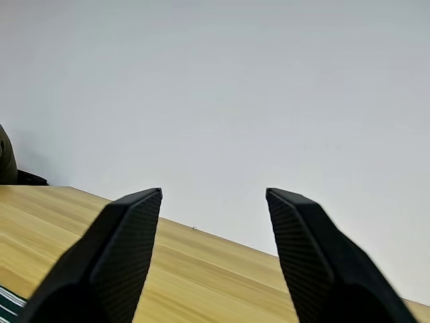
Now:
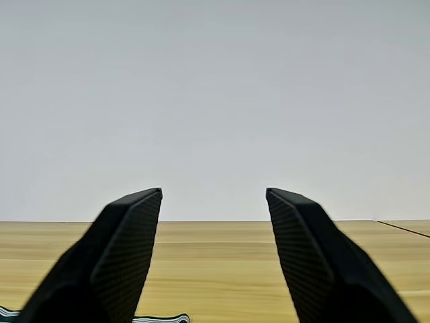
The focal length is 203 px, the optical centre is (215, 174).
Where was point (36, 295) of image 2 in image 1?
on the gripper
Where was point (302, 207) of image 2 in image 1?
on the gripper
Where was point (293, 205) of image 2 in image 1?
on the gripper
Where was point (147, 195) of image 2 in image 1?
on the gripper
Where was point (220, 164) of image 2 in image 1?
hidden
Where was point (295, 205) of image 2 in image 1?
on the gripper
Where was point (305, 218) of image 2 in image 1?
on the gripper
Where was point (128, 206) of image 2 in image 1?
on the gripper
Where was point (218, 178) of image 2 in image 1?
hidden
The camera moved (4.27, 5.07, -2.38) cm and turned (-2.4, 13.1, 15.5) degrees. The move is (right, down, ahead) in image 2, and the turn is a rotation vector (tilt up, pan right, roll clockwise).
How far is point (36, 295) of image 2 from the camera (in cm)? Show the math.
Same point in image 1: it moves with the camera, so can't triangulate
Estimated depth ≈ 4.8 cm
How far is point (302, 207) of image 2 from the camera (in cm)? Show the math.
Same point in image 1: it moves with the camera, so can't triangulate
Estimated depth ≈ 6.9 cm
